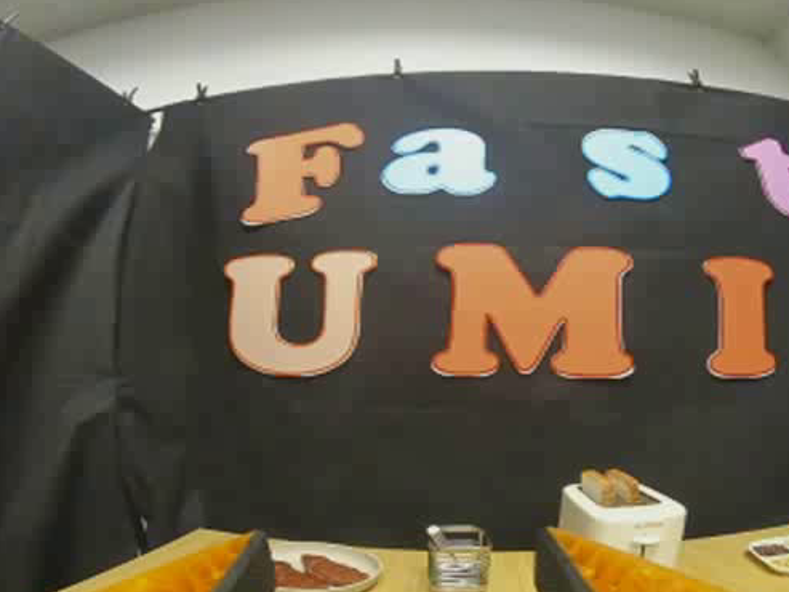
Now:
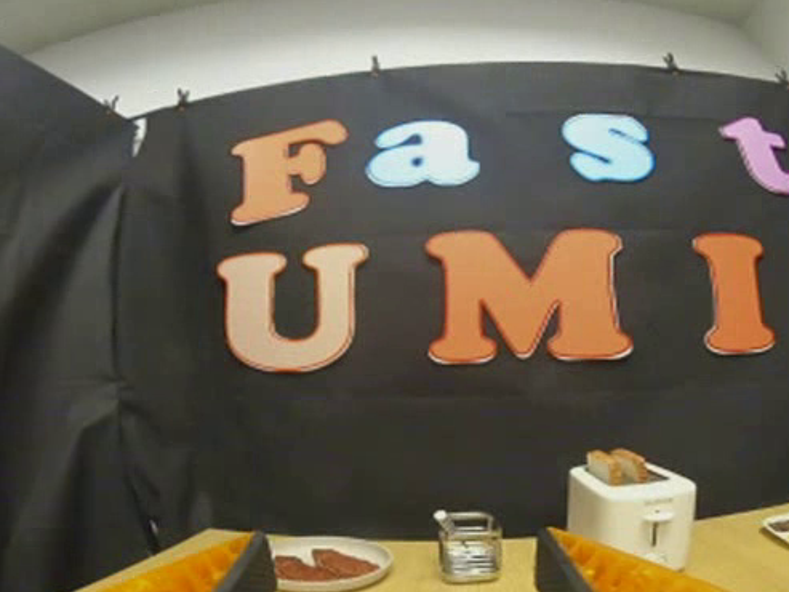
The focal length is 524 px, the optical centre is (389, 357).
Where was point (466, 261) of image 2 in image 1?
[475, 273]
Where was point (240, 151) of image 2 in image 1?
[256, 150]
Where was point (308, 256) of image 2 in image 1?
[316, 261]
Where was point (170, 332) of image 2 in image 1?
[174, 329]
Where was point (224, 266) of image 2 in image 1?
[232, 266]
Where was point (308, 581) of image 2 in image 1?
[297, 588]
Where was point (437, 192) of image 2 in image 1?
[450, 202]
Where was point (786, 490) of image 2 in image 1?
[774, 514]
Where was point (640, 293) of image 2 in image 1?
[647, 313]
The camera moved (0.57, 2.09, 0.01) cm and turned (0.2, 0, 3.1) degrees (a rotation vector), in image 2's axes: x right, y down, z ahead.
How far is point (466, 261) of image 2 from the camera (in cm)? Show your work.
Match in image 1: (475, 273)
Lens distortion: too large to triangulate
Depth by eye ≈ 92.2 cm
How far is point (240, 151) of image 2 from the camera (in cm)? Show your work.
Match in image 1: (256, 150)
Lens distortion: too large to triangulate
Depth by eye ≈ 103.3 cm
